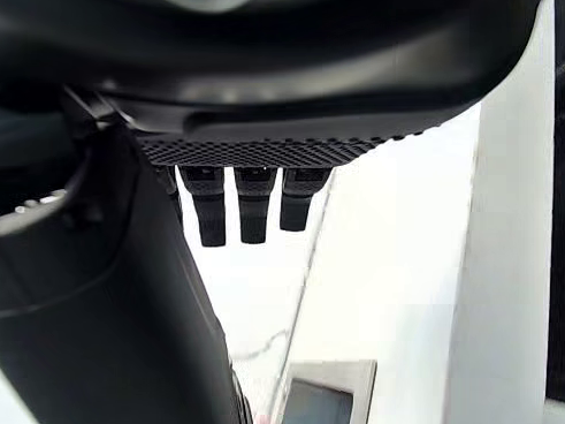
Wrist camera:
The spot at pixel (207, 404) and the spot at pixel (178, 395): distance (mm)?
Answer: approximately 9 millimeters
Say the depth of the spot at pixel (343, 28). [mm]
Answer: approximately 50 millimeters
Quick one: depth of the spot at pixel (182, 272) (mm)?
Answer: approximately 65 millimeters
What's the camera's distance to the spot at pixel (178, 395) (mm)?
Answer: approximately 63 millimeters
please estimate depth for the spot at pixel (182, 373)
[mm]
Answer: approximately 63 millimeters
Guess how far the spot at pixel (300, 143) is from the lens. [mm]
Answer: approximately 80 millimeters
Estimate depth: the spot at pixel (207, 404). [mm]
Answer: approximately 69 millimeters
